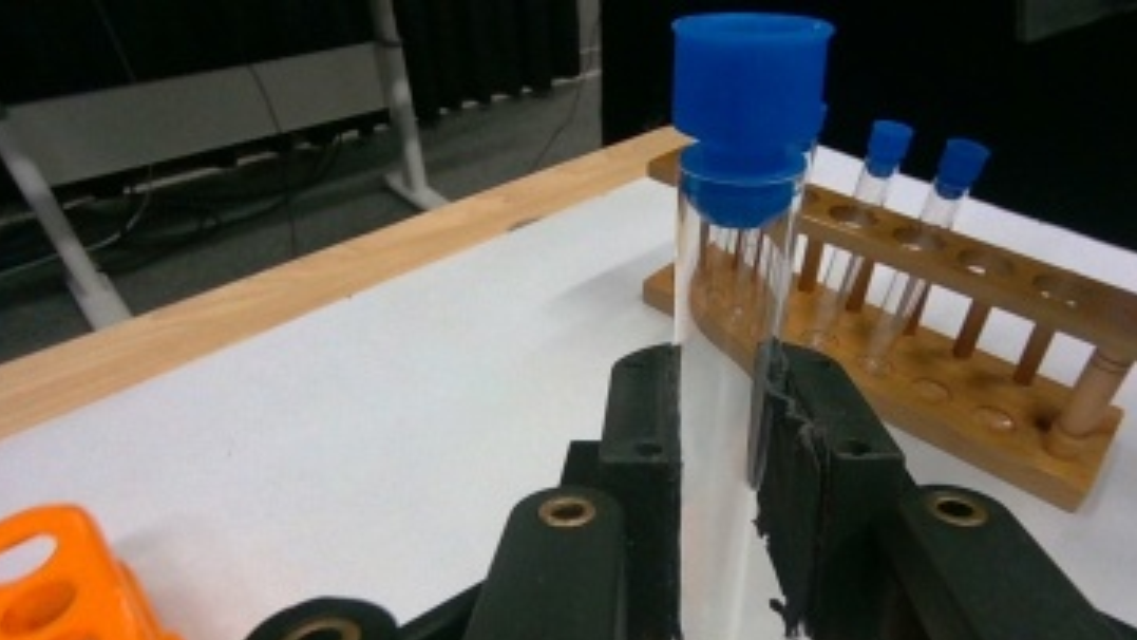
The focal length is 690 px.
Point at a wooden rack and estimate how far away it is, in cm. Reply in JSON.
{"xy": [1030, 426], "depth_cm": 31.0}
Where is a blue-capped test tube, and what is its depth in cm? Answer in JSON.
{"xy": [964, 153], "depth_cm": 26.6}
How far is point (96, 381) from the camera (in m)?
0.36
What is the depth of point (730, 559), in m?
0.10
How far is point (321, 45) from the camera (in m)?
1.85
